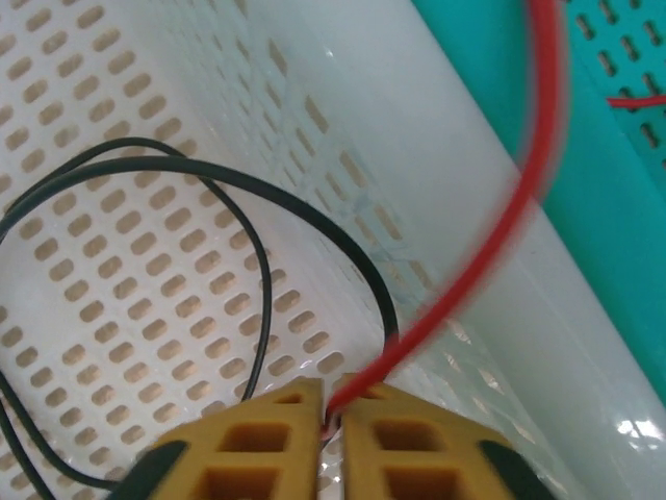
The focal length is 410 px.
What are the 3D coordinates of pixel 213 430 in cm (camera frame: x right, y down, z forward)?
(-1.9, 3.1, 6.8)

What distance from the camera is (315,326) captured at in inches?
6.00

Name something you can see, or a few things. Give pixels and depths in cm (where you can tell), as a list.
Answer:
- white basket (126, 240): 15.1 cm
- red cable (447, 306)

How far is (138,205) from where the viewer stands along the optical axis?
0.15 meters

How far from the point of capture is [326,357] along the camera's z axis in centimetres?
15.3

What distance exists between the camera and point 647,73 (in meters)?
0.15

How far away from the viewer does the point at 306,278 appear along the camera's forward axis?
15.0 centimetres

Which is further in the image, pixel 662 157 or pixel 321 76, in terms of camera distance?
pixel 662 157

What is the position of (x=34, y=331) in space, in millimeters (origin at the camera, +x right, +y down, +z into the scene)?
(-112, 32, 154)

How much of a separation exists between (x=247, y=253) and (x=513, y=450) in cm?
11.0

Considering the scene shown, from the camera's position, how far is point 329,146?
0.07 metres

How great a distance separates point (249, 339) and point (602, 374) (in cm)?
12.2

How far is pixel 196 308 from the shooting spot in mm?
153

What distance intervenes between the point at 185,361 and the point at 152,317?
21mm

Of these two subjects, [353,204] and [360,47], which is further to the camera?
[353,204]

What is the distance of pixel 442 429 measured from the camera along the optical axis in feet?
0.23

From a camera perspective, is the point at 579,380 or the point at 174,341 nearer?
the point at 579,380

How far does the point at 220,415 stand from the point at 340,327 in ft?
0.27
